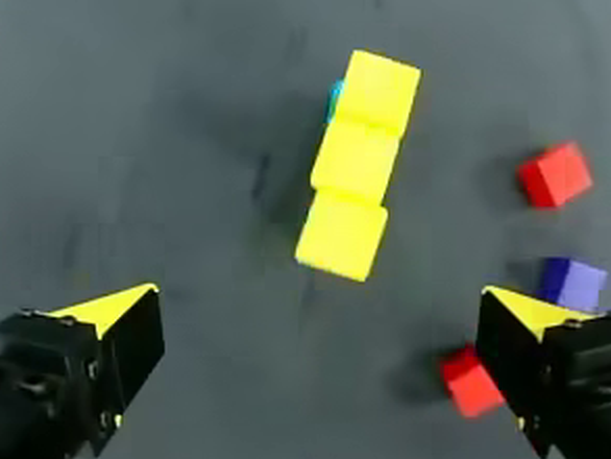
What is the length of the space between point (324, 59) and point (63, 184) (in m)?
0.199

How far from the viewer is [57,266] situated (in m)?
0.275

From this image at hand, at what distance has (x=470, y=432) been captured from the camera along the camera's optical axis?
264 mm

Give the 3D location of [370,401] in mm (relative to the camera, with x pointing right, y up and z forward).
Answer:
(40, -113, 267)

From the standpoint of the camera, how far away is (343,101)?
0.573 ft

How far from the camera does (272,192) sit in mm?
267

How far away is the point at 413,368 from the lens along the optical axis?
265 mm

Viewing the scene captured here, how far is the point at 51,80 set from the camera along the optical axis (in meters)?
0.272

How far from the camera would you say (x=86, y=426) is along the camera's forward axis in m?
0.071

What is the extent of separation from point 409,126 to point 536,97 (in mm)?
94

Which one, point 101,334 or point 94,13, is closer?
point 101,334

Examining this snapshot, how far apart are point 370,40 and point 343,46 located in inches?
0.73

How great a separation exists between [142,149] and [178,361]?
14.1 centimetres

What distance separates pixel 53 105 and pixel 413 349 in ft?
0.975

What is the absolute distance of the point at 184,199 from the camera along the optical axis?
270 mm

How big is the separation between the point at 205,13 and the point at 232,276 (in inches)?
6.89

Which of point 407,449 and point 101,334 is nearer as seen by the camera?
point 101,334

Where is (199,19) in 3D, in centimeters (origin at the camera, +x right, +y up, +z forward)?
(-7.4, 13.9, 26.6)

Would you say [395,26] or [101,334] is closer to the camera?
[101,334]

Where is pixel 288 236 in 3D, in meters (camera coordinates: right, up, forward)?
(-0.010, -0.005, 0.267)

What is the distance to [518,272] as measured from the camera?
26.0 centimetres
